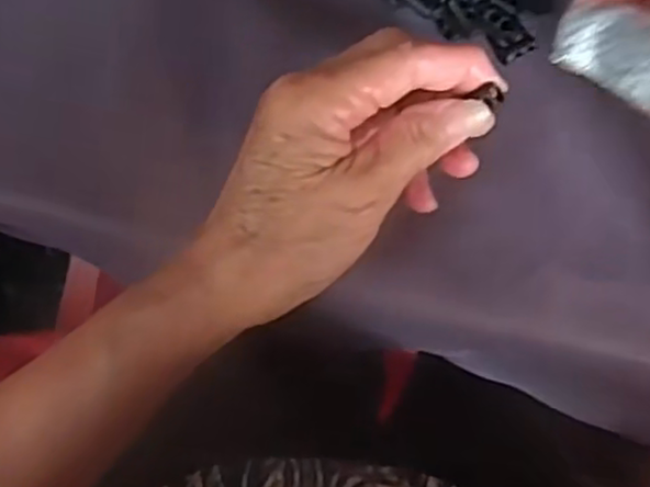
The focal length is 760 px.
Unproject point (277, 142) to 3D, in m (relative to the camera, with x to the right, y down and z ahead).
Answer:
(-0.017, -0.035, 0.261)

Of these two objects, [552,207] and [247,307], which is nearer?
[247,307]

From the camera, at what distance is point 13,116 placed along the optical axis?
1.122 ft

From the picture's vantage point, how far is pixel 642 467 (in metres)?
0.41

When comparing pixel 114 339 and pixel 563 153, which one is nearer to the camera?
pixel 114 339

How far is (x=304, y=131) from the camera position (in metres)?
0.26

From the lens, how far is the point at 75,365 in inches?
10.76

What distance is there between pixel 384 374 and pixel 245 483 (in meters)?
0.16

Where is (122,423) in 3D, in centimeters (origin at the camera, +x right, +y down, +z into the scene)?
(-7.7, 6.9, 28.5)

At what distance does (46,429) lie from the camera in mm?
270

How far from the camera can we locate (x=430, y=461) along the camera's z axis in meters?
0.49

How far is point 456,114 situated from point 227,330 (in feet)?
0.37

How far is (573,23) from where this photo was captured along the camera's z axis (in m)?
0.25

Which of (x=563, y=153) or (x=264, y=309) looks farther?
(x=563, y=153)

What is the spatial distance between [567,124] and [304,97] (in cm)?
12.9

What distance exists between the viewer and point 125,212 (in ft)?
1.12

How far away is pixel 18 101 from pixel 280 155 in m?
0.15

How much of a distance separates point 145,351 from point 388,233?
11.3 cm

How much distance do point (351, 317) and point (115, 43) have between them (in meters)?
0.16

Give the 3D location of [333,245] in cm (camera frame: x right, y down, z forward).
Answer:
(0.2, 0.1, 27.0)

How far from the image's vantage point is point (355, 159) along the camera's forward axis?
271 millimetres
